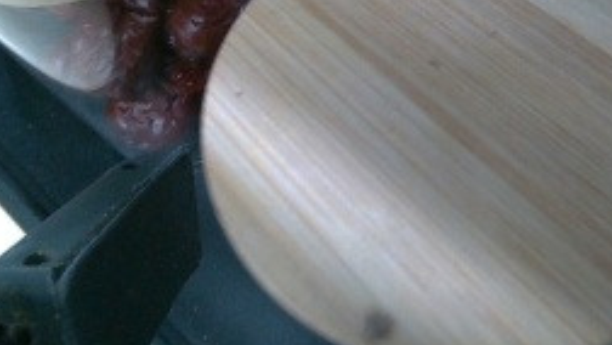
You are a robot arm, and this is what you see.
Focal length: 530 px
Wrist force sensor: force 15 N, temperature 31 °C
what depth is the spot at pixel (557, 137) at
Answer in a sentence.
Its depth is about 2.4 inches.

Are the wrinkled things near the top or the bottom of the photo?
They are near the top.

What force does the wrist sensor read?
15 N

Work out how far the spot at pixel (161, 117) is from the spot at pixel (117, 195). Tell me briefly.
About 2.9 inches, straight-line.

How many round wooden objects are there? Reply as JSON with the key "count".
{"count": 1}

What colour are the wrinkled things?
They are dark red.

